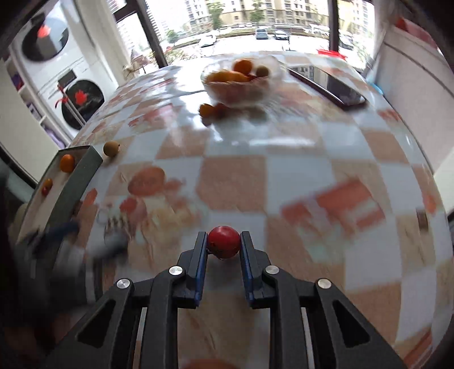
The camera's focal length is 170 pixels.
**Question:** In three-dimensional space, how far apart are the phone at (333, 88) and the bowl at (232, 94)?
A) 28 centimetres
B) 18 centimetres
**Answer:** B)

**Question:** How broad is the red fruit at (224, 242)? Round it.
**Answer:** 2 centimetres.

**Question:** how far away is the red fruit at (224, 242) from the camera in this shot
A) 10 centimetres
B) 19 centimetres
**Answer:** A)

